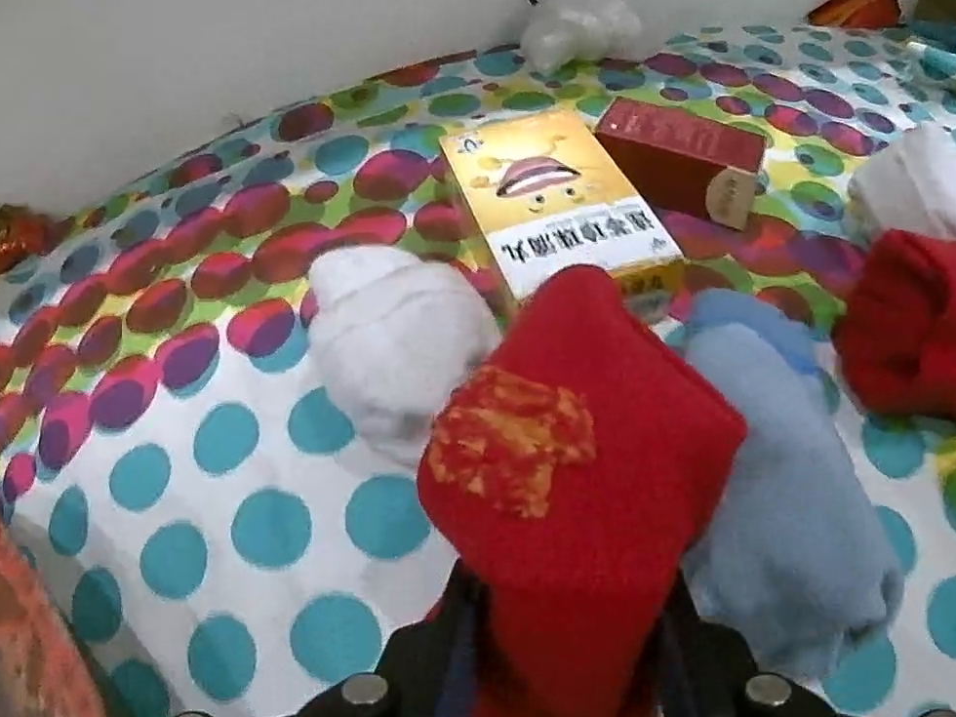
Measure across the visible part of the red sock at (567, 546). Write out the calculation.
Physical span ≈ 4.5 cm
Edges: (422, 502), (673, 579)
Apparent span = √((673 − 422)² + (579 − 502)²) = 263 px
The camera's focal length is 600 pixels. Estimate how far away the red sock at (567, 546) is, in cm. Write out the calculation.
Depth = focal length × physical span ÷ apparent span = 600 × 4.5 ÷ 263 = 10.3 cm
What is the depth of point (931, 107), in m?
0.282
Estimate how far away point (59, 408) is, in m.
0.166
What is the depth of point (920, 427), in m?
0.172
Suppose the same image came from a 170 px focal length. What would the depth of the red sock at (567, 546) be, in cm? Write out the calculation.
Depth = focal length × physical span ÷ apparent span = 170 × 4.5 ÷ 263 = 2.9 cm
